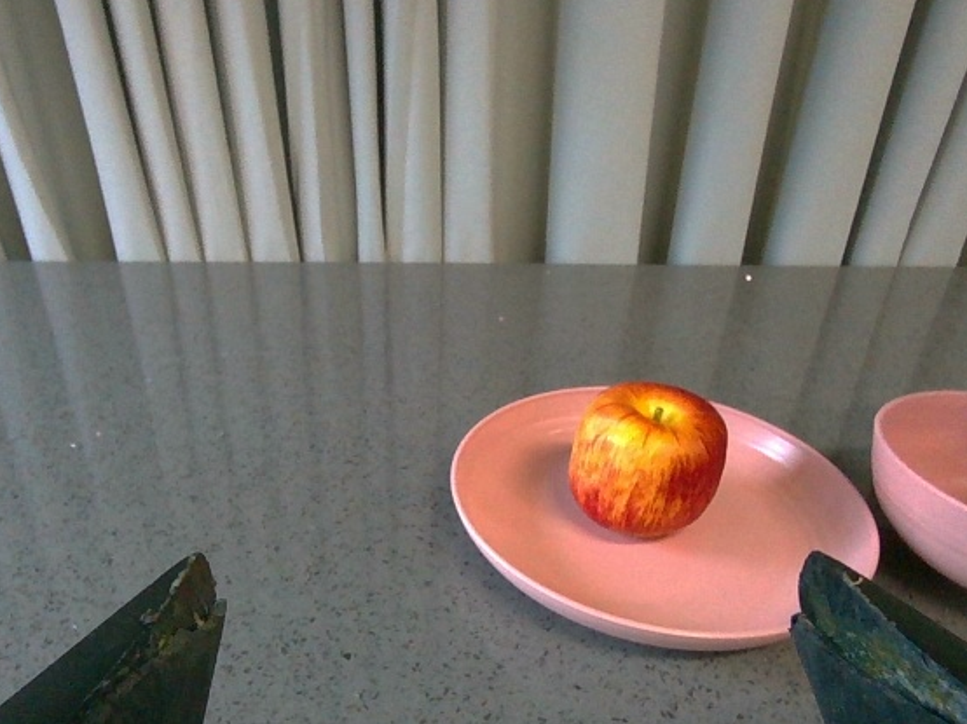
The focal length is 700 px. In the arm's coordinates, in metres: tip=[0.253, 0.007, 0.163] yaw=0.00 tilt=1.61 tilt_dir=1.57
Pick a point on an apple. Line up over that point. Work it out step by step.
Apple: at (648, 457)
Going straight down, the gripper lands: below the picture
Gap right in the picture ≈ 0.087 m
Gap up in the picture ≈ 0.175 m
Picture right, in the arm's axes = (cos(yaw), sin(yaw)) = (cos(0.00), sin(0.00)) = (1.000, 0.000)
Picture up, in the arm's axes = (-sin(yaw), cos(yaw)) = (0.000, 1.000)
Move = gap right * picture right + gap up * picture up = 0.087 * (1.000, 0.000) + 0.175 * (0.000, 1.000) = (0.087, 0.175) m
Target = tip + move = (0.253, 0.007) + (0.087, 0.175) = (0.340, 0.182) m
Distance to move = sqrt(0.087^2 + 0.175^2) = 0.195 m
Lined up before the move (within 0.02 m)? 0.195 >= 0.02, so no
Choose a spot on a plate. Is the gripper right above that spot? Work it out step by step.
Plate: at (714, 585)
Going straight down, the gripper lands: below the picture
Gap right in the picture ≈ 0.121 m
Gap up in the picture ≈ 0.156 m
Picture right, in the arm's axes = (cos(yaw), sin(yaw)) = (cos(0.00), sin(0.00)) = (1.000, 0.000)
Picture up, in the arm's axes = (-sin(yaw), cos(yaw)) = (0.000, 1.000)
Move = gap right * picture right + gap up * picture up = 0.121 * (1.000, 0.000) + 0.156 * (0.000, 1.000) = (0.121, 0.156) m
Target = tip + move = (0.253, 0.007) + (0.121, 0.156) = (0.374, 0.163) m
Distance to move = sqrt(0.121^2 + 0.156^2) = 0.197 m
Lined up (within 0.02 m)? 0.197 >= 0.02, so no
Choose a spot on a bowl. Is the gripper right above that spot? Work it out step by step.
Bowl: at (931, 440)
Going straight down, the gripper lands: below the picture
Gap right in the picture ≈ 0.254 m
Gap up in the picture ≈ 0.229 m
Picture right, in the arm's axes = (cos(yaw), sin(yaw)) = (cos(0.00), sin(0.00)) = (1.000, 0.000)
Picture up, in the arm's axes = (-sin(yaw), cos(yaw)) = (0.000, 1.000)
Move = gap right * picture right + gap up * picture up = 0.254 * (1.000, 0.000) + 0.229 * (0.000, 1.000) = (0.254, 0.229) m
Target = tip + move = (0.253, 0.007) + (0.254, 0.229) = (0.507, 0.236) m
Distance to move = sqrt(0.254^2 + 0.229^2) = 0.342 m
Lined up (within 0.02 m)? 0.342 >= 0.02, so no
